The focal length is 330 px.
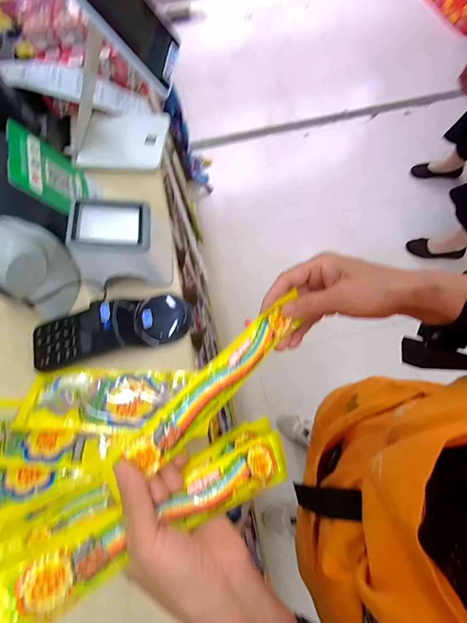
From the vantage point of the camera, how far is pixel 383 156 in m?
1.707

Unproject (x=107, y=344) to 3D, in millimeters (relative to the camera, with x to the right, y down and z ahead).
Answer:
(-183, 47, 476)

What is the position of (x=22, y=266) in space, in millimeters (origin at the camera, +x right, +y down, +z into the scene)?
(-259, -56, 403)

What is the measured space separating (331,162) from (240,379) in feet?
5.812

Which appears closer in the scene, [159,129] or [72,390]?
[72,390]

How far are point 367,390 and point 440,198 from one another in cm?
153.3

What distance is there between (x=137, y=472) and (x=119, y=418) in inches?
7.16

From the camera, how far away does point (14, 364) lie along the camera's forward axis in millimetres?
475

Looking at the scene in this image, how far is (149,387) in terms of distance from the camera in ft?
1.445

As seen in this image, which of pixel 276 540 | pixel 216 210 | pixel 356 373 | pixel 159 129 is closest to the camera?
pixel 159 129

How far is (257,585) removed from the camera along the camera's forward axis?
0.738 ft

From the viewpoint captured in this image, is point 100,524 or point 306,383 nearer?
point 100,524

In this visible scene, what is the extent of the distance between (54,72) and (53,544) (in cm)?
71.2

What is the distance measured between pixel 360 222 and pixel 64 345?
1.678 m

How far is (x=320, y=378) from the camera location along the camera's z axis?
145.6 centimetres

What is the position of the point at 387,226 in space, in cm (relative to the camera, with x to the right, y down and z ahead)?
(80.6, -44.7, 172.2)

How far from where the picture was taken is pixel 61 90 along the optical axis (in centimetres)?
58.8

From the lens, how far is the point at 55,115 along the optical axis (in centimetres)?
63.6

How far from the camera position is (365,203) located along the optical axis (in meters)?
1.731

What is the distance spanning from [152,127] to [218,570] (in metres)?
0.657

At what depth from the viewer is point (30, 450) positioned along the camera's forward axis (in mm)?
386

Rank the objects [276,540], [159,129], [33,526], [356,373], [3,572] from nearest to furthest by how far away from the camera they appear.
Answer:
[3,572] < [33,526] < [159,129] < [276,540] < [356,373]

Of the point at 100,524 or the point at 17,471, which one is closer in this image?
the point at 100,524
